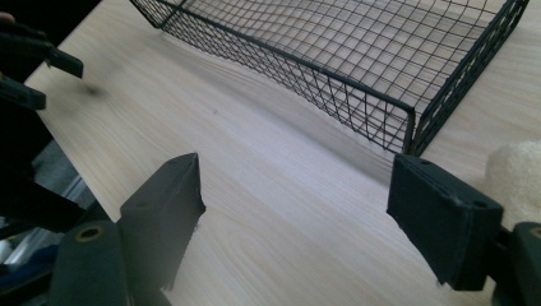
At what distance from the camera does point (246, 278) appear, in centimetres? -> about 20.6cm
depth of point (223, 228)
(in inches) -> about 9.0in
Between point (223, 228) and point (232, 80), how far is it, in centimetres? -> about 15.4cm
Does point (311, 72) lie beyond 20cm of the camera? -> yes
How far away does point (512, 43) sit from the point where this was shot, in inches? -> about 8.2in
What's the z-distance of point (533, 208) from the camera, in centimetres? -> about 12.2cm
